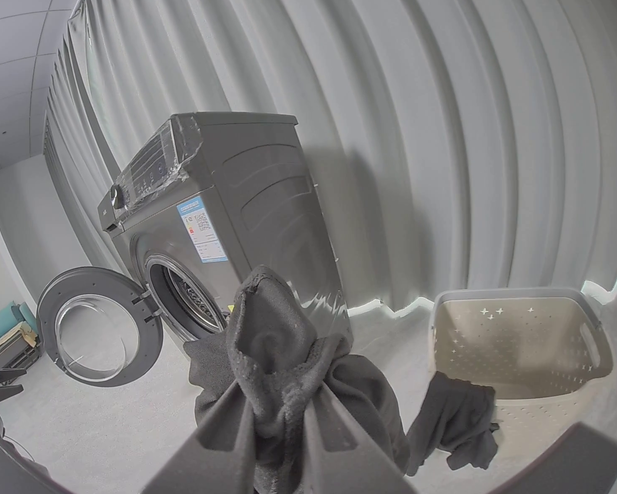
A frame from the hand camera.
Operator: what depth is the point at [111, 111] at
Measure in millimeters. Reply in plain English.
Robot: The distance between the lens and the point at [111, 111] is 941 mm.
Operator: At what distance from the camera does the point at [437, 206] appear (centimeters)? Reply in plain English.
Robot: The point at [437, 206] has a depth from the camera of 70.3 cm.
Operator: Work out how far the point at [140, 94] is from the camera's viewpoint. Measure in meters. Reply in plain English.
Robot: Relative to the camera, the point at [140, 94] sits at a depth of 0.841 m.
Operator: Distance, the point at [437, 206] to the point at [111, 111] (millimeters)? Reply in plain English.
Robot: A straight line from the point at [437, 206] to the point at [111, 111] would be 1914 mm long.
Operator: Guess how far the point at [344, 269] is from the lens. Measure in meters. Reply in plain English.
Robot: The camera is separated from the point at [344, 269] by 0.919 m.
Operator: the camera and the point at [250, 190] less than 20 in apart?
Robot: yes
